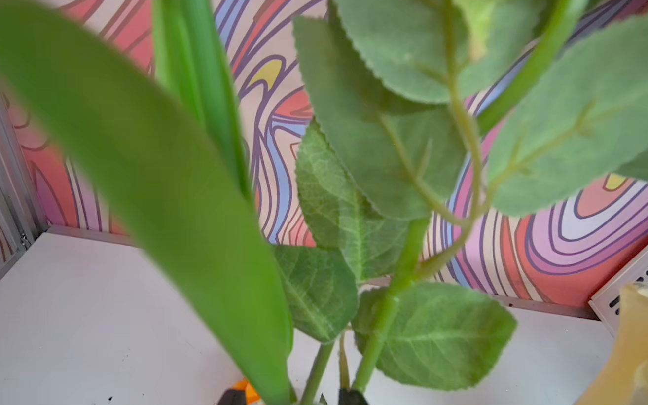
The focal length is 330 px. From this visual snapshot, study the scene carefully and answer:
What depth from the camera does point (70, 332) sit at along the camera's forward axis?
1.027 ft

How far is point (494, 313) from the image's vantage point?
9.3 cm

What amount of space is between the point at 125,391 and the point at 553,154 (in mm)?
363

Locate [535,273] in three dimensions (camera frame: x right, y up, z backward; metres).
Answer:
(0.316, -0.103, -0.534)

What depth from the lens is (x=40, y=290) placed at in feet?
1.116

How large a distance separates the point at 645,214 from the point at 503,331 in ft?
1.797

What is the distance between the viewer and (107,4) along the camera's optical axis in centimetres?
31.1

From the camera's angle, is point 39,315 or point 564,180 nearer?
point 564,180

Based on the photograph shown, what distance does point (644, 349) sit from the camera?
0.598 feet

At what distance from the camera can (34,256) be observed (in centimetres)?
37.0

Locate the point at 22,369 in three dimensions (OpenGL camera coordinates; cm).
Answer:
(-28.6, -14.8, -27.6)

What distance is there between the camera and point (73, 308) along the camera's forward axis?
33.5 centimetres

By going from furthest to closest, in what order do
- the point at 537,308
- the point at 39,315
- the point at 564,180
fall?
1. the point at 537,308
2. the point at 39,315
3. the point at 564,180

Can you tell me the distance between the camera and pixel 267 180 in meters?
0.428

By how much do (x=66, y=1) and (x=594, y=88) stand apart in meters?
0.416

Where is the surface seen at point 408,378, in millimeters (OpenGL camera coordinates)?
(25, -49, -100)

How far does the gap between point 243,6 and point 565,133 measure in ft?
1.086

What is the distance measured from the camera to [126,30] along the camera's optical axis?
324 millimetres

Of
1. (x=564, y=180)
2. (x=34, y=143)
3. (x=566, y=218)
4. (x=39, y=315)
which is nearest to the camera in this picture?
(x=564, y=180)

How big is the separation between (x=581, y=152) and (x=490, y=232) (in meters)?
0.460

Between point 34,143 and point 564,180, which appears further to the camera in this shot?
point 34,143

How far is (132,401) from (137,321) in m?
0.085

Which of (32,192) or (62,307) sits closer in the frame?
(62,307)
